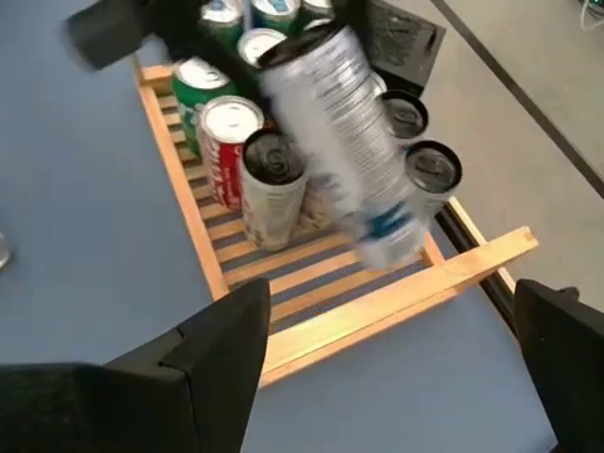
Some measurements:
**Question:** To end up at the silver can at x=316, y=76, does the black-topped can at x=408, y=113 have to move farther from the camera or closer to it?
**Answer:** closer

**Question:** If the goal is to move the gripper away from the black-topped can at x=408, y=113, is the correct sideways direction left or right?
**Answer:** left

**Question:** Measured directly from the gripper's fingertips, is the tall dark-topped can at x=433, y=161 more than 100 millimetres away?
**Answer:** yes

